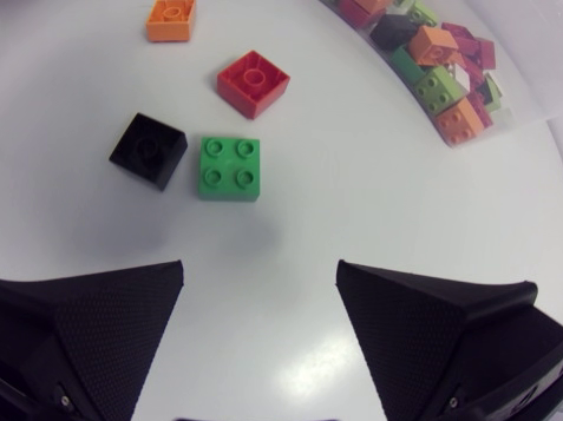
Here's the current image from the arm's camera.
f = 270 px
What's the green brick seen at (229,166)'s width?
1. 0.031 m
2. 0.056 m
1. 0.031 m
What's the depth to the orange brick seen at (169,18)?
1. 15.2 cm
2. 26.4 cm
1. 15.2 cm
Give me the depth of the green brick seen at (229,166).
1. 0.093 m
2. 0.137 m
2. 0.137 m
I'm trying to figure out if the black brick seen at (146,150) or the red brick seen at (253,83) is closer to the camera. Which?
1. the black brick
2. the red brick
1. the black brick
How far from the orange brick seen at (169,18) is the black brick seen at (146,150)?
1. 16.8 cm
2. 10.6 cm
2. 10.6 cm
